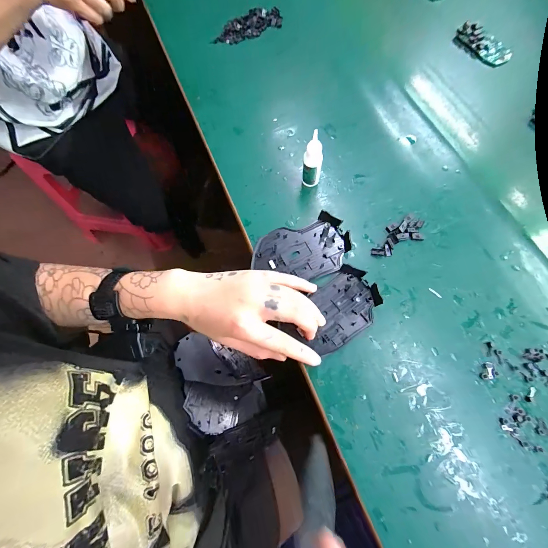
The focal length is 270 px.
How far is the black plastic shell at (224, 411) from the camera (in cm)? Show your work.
Endpoints: (183, 406), (266, 407)
Physical size ≈ 10.3 cm
Size in the image = √((266 - 183)² + (407 - 406)²) = 83 px
Distance = focal length × physical size / size in the image = 270 × 10.3 / 83 = 33.5 cm
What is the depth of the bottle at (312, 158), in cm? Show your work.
Endpoints: (316, 129), (309, 187)
Physical size ≈ 6.9 cm
Size in the image = √((316 - 309)² + (187 - 129)²) = 58 px
Distance = focal length × physical size / size in the image = 270 × 6.9 / 58 = 32.1 cm
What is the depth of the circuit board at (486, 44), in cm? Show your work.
Endpoints: (459, 26), (506, 63)
Physical size ≈ 9.4 cm
Size in the image = √((506 - 459)² + (63 - 26)²) = 60 px
Distance = focal length × physical size / size in the image = 270 × 9.4 / 60 = 42.3 cm
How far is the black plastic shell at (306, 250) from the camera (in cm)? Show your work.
Endpoints: (251, 269), (347, 231)
Physical size ≈ 11.9 cm
Size in the image = √((347 - 251)² + (269 - 231)²) = 103 px
Distance = focal length × physical size / size in the image = 270 × 11.9 / 103 = 31.2 cm
